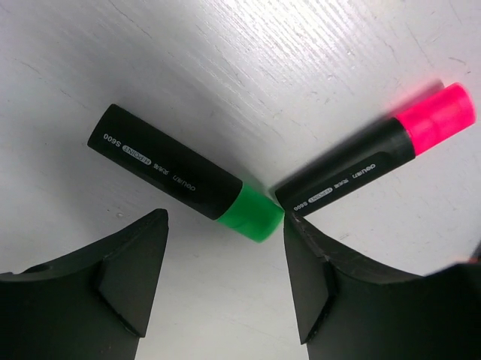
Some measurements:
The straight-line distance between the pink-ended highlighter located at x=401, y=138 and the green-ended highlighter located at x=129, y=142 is 132 millimetres.
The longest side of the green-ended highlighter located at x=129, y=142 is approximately 104 millimetres.
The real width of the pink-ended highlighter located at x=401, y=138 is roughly 24 millimetres.
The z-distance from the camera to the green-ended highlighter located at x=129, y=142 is 133 millimetres.
